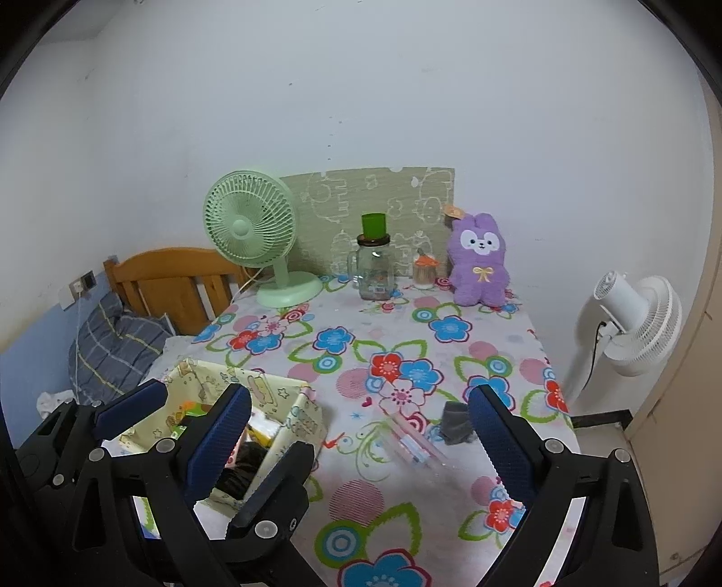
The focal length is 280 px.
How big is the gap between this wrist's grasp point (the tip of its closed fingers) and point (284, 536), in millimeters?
79

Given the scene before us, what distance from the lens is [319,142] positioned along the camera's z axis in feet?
1.967

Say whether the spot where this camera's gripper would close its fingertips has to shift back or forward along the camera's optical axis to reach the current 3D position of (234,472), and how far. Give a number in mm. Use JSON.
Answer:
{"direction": "forward", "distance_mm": 67}

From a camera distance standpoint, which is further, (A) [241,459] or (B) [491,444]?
(A) [241,459]

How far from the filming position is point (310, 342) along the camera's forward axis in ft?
1.679

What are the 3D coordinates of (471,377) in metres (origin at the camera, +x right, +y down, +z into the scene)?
(0.174, 0.105, 0.394)

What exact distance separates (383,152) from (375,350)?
0.459 m

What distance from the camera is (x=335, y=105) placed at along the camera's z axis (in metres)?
0.541

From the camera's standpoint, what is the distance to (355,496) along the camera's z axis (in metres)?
0.255

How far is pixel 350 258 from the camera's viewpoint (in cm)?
74.7

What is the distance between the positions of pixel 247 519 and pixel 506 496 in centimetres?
29.3

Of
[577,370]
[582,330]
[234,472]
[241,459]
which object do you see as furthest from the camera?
[577,370]

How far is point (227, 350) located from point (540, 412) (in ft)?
1.828

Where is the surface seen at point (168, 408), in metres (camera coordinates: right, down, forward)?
(-0.247, 0.129, 0.283)

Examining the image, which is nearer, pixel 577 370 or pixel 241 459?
pixel 241 459

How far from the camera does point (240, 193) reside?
467mm

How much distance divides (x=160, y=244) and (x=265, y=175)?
709mm

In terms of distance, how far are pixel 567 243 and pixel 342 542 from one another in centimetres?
80.2

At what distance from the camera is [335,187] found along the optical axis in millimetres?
655

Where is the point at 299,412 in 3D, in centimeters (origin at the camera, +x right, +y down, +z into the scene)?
(-5.8, 10.2, 25.7)

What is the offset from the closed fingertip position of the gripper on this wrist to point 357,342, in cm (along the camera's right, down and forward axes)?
(-0.3, 2.4, 36.9)

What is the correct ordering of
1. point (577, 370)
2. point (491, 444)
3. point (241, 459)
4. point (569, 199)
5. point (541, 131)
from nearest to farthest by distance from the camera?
1. point (491, 444)
2. point (241, 459)
3. point (541, 131)
4. point (569, 199)
5. point (577, 370)

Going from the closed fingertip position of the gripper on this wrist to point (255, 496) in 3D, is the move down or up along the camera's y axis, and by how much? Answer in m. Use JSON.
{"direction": "down", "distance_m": 0.024}

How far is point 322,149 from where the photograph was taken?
1.991ft

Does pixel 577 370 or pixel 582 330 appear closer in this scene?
pixel 582 330

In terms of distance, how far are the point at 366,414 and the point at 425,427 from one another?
8.1 centimetres

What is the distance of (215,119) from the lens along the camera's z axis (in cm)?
59.2
